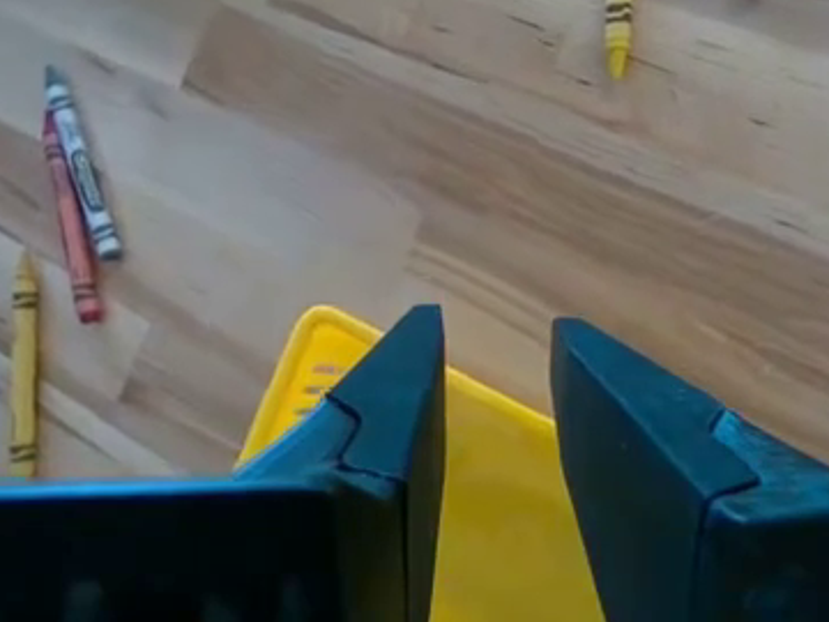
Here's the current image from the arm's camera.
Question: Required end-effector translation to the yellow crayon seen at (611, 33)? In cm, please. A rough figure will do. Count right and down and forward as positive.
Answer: 4, -3, 16

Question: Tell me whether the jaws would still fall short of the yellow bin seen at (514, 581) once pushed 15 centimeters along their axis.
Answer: no

